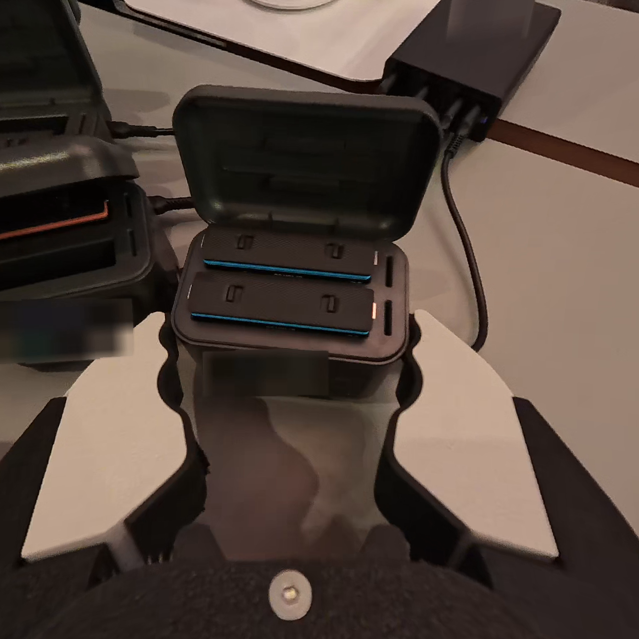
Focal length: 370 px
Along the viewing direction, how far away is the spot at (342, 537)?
133 millimetres
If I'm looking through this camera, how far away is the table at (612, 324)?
181 millimetres
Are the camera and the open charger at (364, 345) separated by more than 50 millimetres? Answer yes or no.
yes
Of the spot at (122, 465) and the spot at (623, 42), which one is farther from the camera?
the spot at (623, 42)
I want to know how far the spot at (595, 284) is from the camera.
191 millimetres
